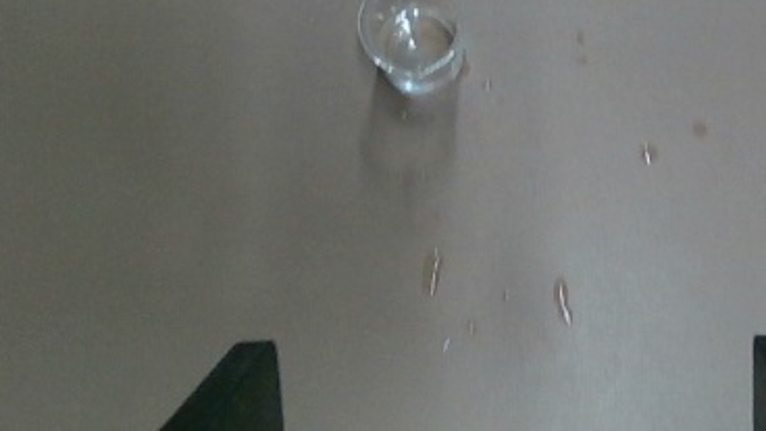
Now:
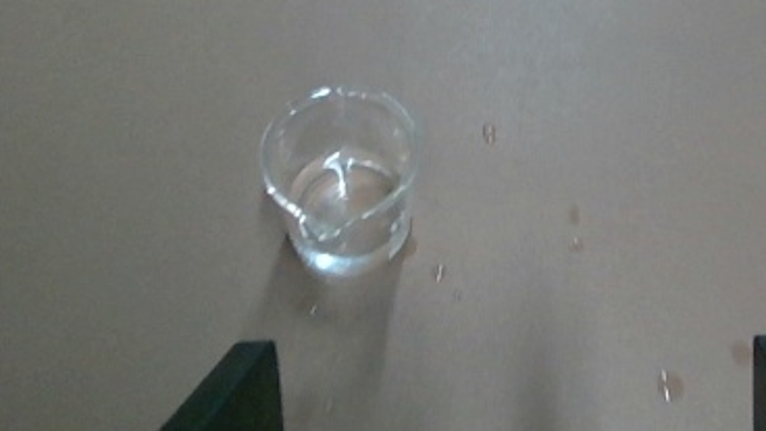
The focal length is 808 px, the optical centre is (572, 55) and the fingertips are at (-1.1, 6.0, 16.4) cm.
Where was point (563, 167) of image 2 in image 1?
[572, 2]
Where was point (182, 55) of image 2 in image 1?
out of view
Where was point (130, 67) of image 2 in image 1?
out of view
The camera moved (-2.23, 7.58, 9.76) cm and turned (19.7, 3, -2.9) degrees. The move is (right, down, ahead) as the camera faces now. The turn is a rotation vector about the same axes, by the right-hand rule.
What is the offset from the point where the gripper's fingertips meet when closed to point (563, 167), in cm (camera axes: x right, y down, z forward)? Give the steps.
Match in image 1: (572, 2)
Lens distortion: small
Without the rotation = (572, 2) rotated by (-19.7, -3, 2.9) degrees = (524, 285)
Parallax in y = 285 − 167 = 118 px
Pixels from centre = 285 − 55 = 230 px
Depth = (focal length × move down − pixels from centre × move ahead) / parallax = (808 × 7.58 − 230 × 9.76) / 118 = (6124.64 − 2244.8) / 118 = 3879.84 / 118 = 32.9 cm
Right of the camera = (x − centre x) × depth / focal length = (563 − 572) × 32.9 / 808 = -0.4 cm
Down from the camera = (y − centre y) × depth / focal length = (167 − 55) × 32.9 / 808 = 4.6 cm
Offset = (right, down, depth) − fingertips = (-0.4, 4.6, 32.9) − (-1.1, 6.0, 16.4) = (0.7, -1.4, 16.5) cm
Would closing now pinch that exact spot? no
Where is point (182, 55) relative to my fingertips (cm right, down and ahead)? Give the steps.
Match in image 1: out of view, so can't triangulate
Depth ≈ 33.6 cm
Right of the camera ≈ -16.4 cm
Down from the camera ≈ 0.0 cm
Offset = (right, down, depth) − fingertips = (-16.4, 0.0, 33.6) − (-1.1, 6.0, 16.4) = (-15.3, -6.0, 17.2) cm
Would closing now pinch that exact spot? no
